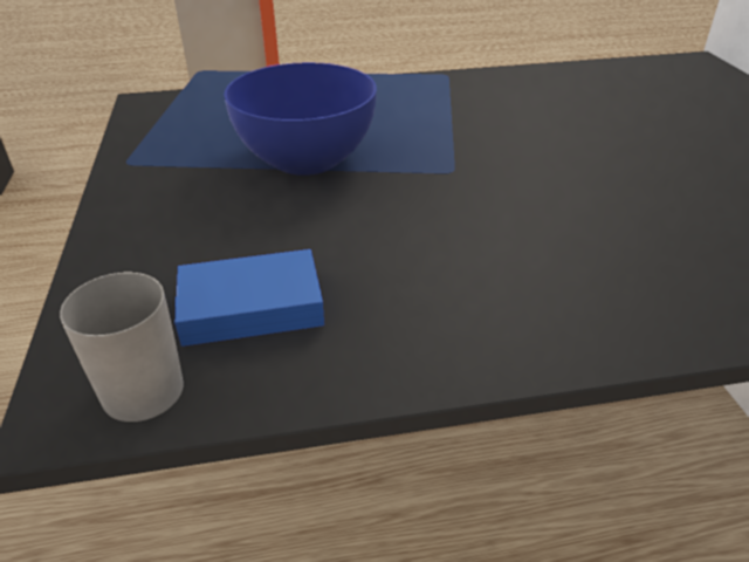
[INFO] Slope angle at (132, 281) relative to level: 89°
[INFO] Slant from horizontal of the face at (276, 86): 79°
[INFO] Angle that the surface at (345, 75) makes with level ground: 86°
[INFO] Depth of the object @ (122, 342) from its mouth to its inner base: 0.12m
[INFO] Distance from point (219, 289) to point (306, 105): 0.50m
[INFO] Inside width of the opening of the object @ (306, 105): 0.23m
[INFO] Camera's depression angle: 38°
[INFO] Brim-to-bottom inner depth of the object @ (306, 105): 0.12m
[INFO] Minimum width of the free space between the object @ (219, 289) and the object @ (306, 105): 0.21m
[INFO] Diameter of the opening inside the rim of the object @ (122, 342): 0.09m
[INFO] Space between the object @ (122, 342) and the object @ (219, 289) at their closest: 0.03m
